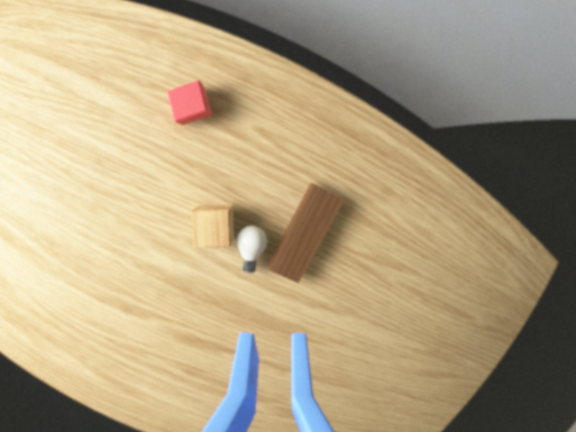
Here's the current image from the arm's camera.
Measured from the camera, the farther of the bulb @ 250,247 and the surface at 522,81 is the surface at 522,81.
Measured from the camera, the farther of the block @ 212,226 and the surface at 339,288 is the surface at 339,288.
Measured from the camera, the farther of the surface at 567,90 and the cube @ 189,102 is the surface at 567,90.
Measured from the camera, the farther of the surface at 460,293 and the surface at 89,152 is the surface at 460,293.
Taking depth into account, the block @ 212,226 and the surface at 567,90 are sixty-six centimetres apart.
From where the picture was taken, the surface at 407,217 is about thirty-two centimetres away.
